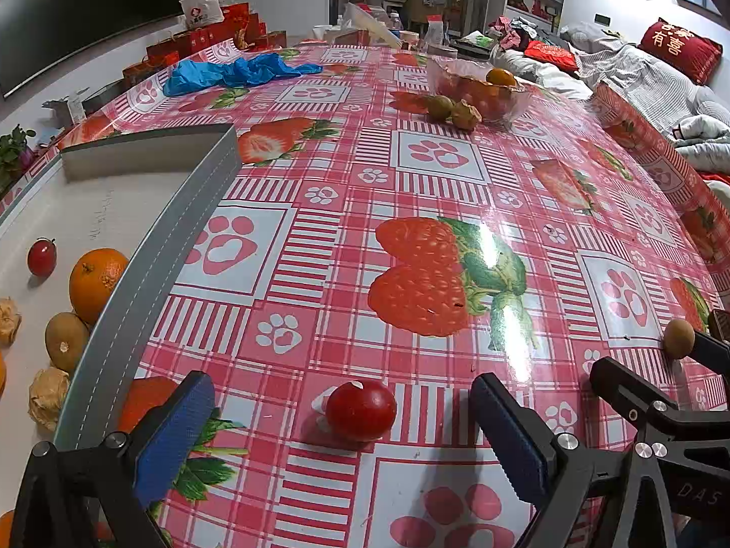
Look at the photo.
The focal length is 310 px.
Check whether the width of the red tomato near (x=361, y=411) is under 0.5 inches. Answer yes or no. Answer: no
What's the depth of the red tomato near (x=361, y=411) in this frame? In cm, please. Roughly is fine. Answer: 9 centimetres
